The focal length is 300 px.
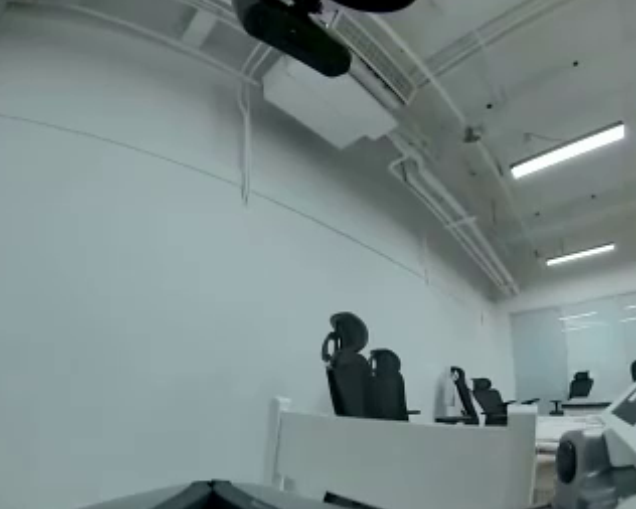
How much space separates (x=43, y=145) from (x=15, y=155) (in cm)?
14.3

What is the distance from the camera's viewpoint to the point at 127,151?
4.490ft

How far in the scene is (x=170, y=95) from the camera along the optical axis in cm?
170.4

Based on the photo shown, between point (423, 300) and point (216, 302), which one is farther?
point (423, 300)

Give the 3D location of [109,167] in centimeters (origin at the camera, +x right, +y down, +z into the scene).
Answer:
(-95.2, -48.0, 126.7)

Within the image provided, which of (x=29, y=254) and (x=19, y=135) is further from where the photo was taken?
(x=19, y=135)

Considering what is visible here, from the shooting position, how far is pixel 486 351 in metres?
4.951

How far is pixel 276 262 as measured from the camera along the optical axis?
1873mm

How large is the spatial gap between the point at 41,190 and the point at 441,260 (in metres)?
4.092

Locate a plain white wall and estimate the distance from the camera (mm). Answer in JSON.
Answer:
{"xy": [119, 268], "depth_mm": 1146}

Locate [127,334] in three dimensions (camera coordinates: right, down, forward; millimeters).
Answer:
(-786, 314, 1072)

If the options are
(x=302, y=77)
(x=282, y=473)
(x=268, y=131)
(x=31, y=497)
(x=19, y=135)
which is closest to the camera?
(x=282, y=473)

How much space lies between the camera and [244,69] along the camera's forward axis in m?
2.106

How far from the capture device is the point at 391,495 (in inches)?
10.80

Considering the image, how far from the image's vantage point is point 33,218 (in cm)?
92.6

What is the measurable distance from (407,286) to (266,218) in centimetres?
175.3

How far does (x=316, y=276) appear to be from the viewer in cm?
211.4

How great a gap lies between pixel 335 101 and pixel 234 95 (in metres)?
0.687
